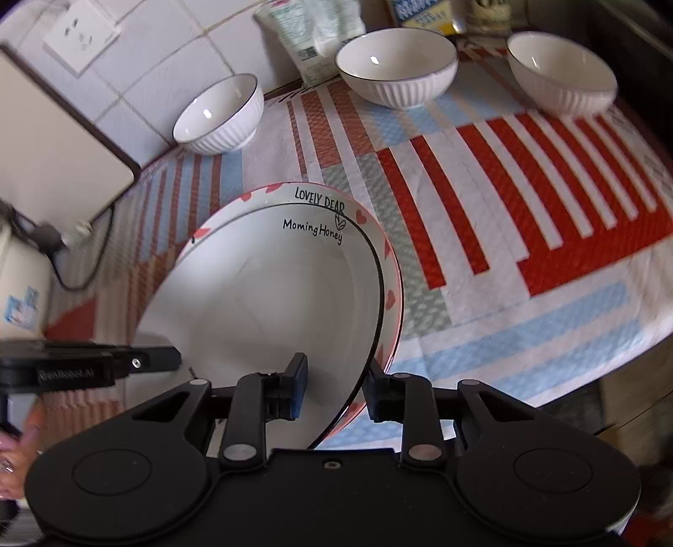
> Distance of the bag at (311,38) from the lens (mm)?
Roughly 270 millimetres
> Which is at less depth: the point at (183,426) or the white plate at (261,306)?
The point at (183,426)
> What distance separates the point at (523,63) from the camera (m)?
Roughly 0.199 metres
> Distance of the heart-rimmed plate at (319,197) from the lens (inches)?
Roughly 7.2 inches
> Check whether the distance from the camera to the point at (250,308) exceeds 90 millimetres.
Yes
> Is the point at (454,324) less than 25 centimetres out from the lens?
Yes
